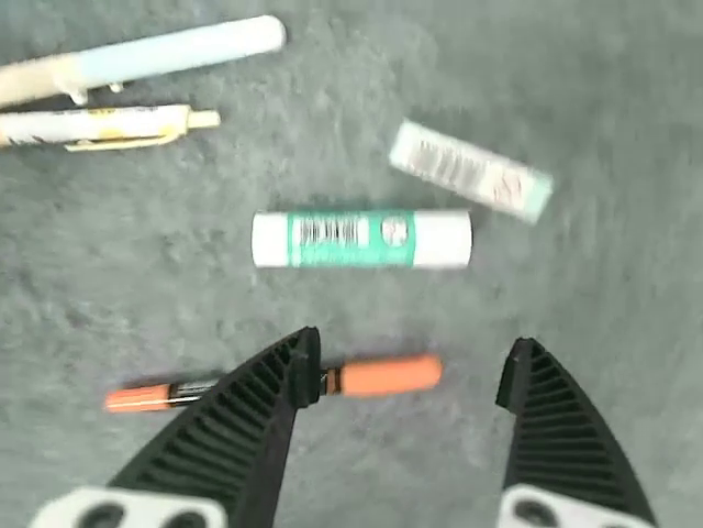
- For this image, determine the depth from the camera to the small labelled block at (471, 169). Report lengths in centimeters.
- about 18.2 cm
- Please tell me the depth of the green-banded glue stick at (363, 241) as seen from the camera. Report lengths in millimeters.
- about 183 mm
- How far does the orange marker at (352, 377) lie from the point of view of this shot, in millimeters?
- about 205 mm
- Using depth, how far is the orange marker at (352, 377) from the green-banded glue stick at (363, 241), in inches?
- about 2.3 in
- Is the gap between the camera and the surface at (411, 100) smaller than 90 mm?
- nope
